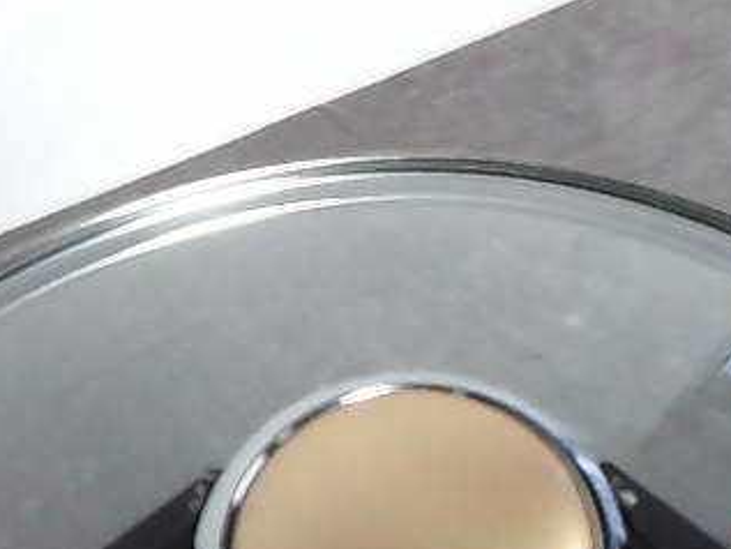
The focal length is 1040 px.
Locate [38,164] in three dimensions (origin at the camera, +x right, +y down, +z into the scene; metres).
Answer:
(-0.213, -0.071, 0.696)

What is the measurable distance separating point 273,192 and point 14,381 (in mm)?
64

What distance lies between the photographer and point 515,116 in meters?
0.77

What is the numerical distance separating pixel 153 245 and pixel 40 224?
20.85 inches

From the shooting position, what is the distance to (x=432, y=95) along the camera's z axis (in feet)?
2.63

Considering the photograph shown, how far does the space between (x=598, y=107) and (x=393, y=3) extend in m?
0.17

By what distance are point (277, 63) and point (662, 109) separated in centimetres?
28.6

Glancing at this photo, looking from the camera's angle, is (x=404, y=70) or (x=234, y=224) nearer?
(x=234, y=224)

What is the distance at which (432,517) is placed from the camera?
9.8 cm

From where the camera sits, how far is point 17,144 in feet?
2.23

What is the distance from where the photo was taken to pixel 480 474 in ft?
0.33

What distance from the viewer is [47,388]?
7.65 inches

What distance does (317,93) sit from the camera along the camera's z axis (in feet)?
2.62

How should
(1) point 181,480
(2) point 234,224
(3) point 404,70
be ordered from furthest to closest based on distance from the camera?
(3) point 404,70 > (2) point 234,224 > (1) point 181,480

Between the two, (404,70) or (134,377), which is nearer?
(134,377)

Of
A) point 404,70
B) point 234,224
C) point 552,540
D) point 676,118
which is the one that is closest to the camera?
point 552,540

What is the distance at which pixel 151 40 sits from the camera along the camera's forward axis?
2.274 feet

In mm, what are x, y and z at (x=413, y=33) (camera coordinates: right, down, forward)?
(38, -189, 824)

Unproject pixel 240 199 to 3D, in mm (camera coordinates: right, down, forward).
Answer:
(-26, -16, 219)

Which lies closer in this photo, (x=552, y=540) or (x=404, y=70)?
(x=552, y=540)

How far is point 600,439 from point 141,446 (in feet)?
0.29

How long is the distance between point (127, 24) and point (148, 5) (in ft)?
0.06

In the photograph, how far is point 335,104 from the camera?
2.620ft
